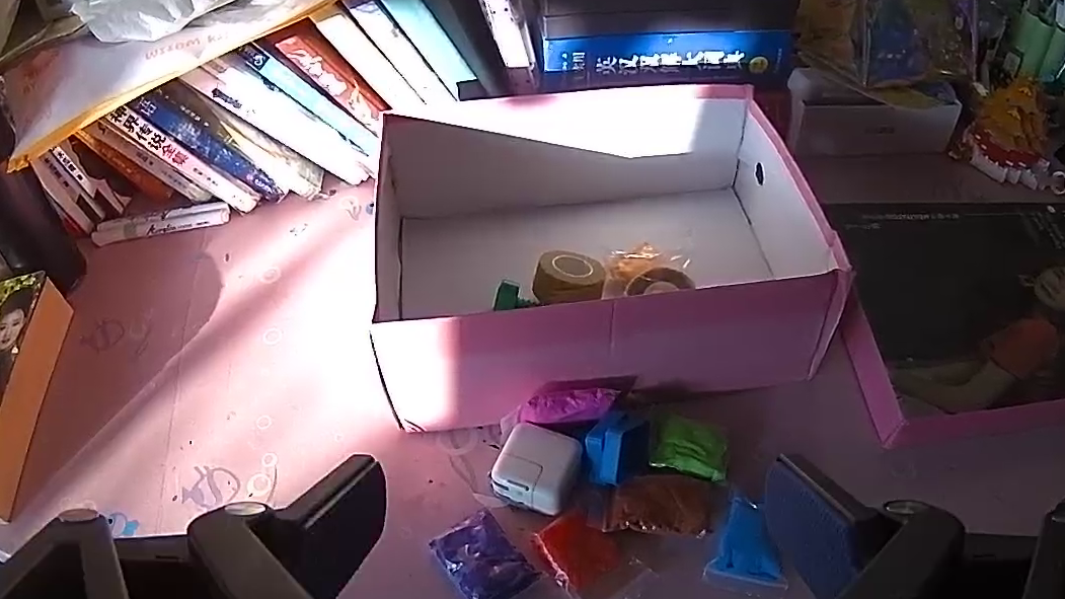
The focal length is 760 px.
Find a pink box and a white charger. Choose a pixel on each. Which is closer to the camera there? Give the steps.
Pink box: pixel (685, 169), depth ≈ 61.2 cm
White charger: pixel (533, 471), depth ≈ 42.8 cm
Compare the depths: 42.8 < 61.2
Answer: white charger
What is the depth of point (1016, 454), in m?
0.46
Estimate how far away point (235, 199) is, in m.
0.60
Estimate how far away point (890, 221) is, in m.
0.57
